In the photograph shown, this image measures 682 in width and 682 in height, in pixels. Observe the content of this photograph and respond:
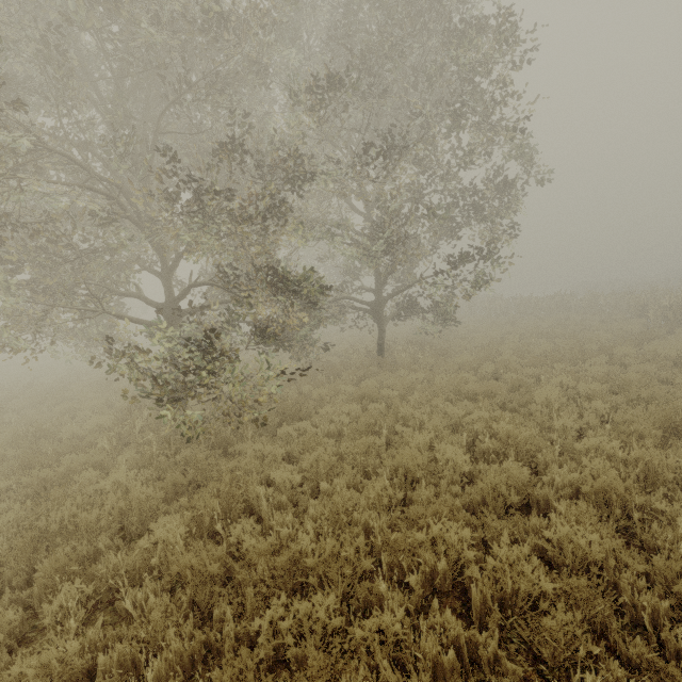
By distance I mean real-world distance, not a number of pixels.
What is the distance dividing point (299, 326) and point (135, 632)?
366 inches

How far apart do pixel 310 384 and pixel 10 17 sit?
10317 mm

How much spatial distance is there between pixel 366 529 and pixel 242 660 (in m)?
2.00

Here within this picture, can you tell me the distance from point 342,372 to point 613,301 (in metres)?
21.3

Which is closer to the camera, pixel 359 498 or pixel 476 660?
pixel 476 660

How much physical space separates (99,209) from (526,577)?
916 cm

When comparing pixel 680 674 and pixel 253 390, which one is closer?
pixel 680 674

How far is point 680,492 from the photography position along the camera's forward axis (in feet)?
14.9

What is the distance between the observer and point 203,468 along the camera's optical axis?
6.63m

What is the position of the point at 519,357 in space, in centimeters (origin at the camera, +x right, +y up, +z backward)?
(644, -60, -1231)

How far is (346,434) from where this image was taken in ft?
23.3

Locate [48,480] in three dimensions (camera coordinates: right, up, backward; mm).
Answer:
(-5244, -2493, -6113)

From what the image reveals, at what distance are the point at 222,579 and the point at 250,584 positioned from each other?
0.73 meters

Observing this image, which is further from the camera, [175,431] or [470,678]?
[175,431]

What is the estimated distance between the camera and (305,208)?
10.8 meters

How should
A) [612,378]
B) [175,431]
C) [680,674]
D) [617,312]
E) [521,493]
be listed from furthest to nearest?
1. [617,312]
2. [612,378]
3. [175,431]
4. [521,493]
5. [680,674]

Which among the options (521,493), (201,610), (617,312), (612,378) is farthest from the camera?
(617,312)

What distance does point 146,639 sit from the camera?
3.17 meters

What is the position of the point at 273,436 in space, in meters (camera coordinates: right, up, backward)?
(-1.65, -2.33, -8.33)

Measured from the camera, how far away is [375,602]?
348 cm

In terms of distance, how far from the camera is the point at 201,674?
308 centimetres

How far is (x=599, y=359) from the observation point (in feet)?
35.6

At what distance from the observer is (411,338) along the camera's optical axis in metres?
18.2
